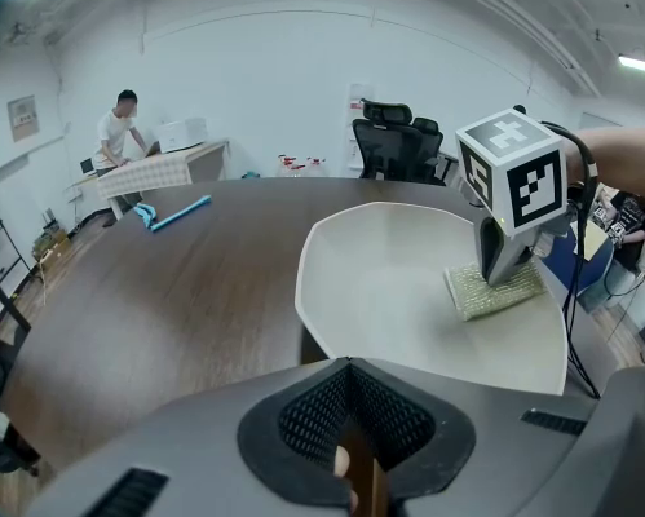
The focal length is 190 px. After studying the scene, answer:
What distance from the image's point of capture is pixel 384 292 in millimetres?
270

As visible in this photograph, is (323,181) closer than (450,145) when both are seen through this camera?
Yes

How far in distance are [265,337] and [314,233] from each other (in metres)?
0.139

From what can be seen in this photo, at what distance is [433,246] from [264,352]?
0.297 meters

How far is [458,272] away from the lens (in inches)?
9.91

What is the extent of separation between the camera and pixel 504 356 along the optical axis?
0.559 feet

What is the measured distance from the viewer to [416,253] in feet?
0.995

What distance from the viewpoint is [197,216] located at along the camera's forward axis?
45.6cm

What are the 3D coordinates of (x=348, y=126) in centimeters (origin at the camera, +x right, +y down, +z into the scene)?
(26.6, -156.2, 204.7)

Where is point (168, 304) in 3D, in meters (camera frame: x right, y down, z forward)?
(-0.232, 0.066, 0.256)

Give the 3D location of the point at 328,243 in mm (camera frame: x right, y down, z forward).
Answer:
(8, -19, 250)

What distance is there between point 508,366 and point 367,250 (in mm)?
259

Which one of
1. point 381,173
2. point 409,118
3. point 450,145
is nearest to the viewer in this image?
point 409,118

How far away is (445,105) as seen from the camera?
1.914 metres

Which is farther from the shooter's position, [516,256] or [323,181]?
[323,181]

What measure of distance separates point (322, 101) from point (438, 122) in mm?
1544

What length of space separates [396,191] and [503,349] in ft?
1.817

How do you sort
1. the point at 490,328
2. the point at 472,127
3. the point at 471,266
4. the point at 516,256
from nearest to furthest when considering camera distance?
the point at 472,127 < the point at 516,256 < the point at 490,328 < the point at 471,266

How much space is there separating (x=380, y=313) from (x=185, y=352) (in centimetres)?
25.2

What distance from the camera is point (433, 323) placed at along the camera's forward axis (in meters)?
0.227

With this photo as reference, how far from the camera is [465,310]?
215mm

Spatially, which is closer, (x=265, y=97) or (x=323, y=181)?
(x=323, y=181)

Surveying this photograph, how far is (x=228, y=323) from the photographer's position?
238 millimetres
